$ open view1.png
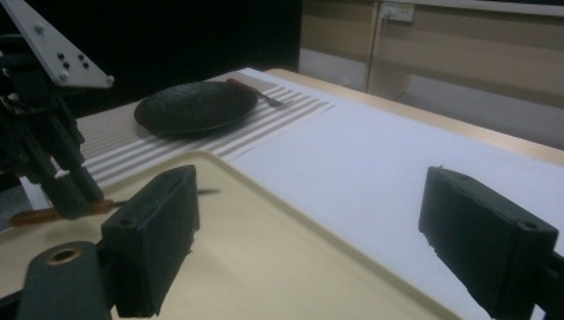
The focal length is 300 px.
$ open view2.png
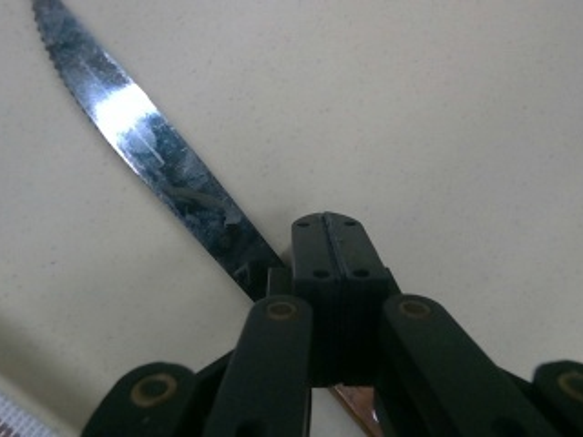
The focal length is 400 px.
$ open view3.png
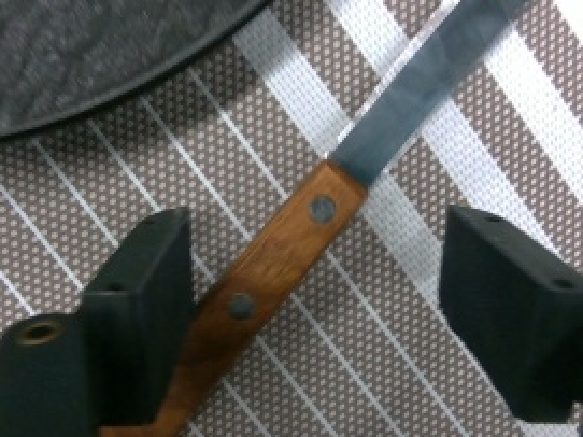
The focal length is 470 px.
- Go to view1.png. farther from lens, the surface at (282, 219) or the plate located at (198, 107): the plate located at (198, 107)
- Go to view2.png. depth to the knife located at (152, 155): 0.118 meters
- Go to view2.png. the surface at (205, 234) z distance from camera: 0.121 meters
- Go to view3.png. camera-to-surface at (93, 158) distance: 0.119 meters
